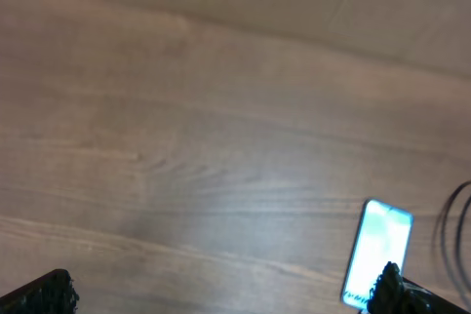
How should I move, left or right, to get my gripper in line with the phone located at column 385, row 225?
right
From the tips of the fingers, how far forward along the approach axis is the phone, in centimeters? Number only.
32.2
